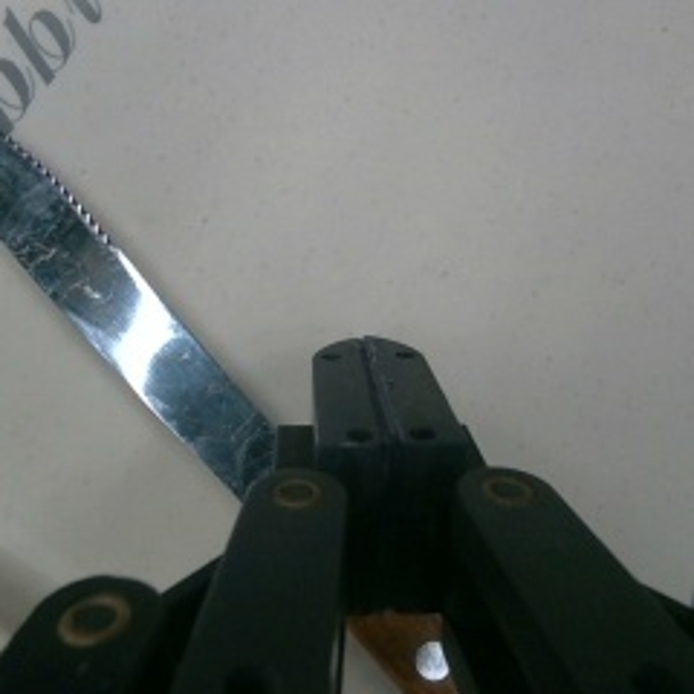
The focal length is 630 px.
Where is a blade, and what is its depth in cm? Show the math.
Location: (85, 273)
Opposite edges: (49, 293), (108, 242)
Size in the image = sqrt((108 - 49)^2 + (293 - 242)^2) = 78 px
Physical size ≈ 1.5 cm
Distance = focal length * physical size / size in the image = 630 * 1.5 / 78 = 12.1 cm
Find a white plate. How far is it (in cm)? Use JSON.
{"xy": [582, 195], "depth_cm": 12.9}
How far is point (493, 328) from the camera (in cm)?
12.3
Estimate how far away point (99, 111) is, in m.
0.13
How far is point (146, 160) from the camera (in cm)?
12.5
